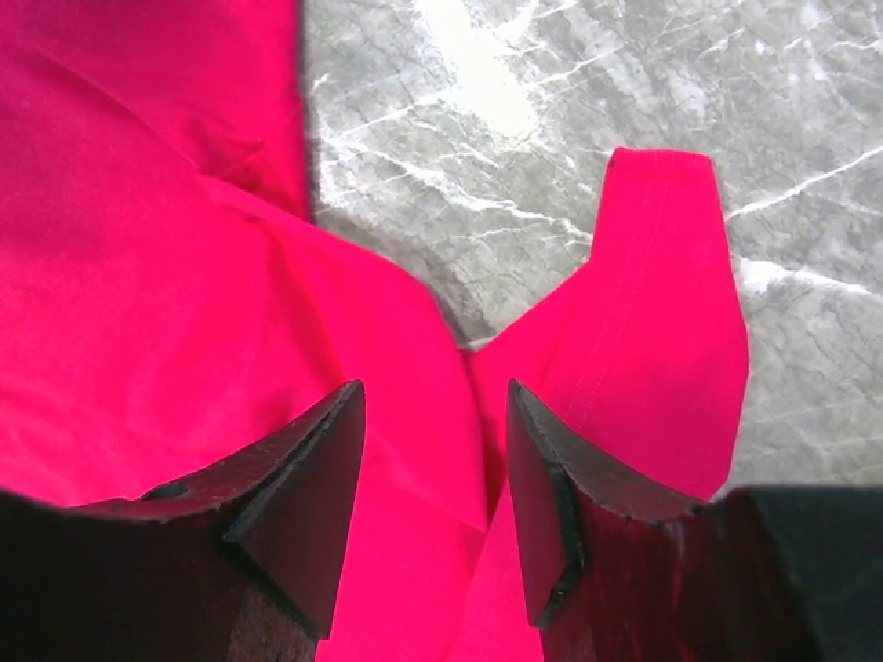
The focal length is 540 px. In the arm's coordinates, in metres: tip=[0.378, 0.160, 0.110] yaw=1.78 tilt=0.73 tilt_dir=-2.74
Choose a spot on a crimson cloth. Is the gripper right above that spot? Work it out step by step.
Crimson cloth: at (180, 316)
Going straight down, the gripper lands at: (480, 335)
Gap right in the image: about -0.144 m
Gap up in the image: about 0.007 m
Image right, in the arm's axes = (cos(yaw), sin(yaw)) = (cos(1.78), sin(1.78)) = (-0.208, 0.978)
Image up, in the arm's axes = (-sin(yaw), cos(yaw)) = (-0.978, -0.208)
Move = gap right * image right + gap up * image up = -0.144 * (-0.208, 0.978) + 0.007 * (-0.978, -0.208) = (0.023, -0.142) m
New position = tip + move = (0.378, 0.160) + (0.023, -0.142) = (0.401, 0.018) m
Distance to move = sqrt(0.023^2 + (-0.142)^2) = 0.144 m
Lined up (within 0.02 m)? 0.144 >= 0.02, so no
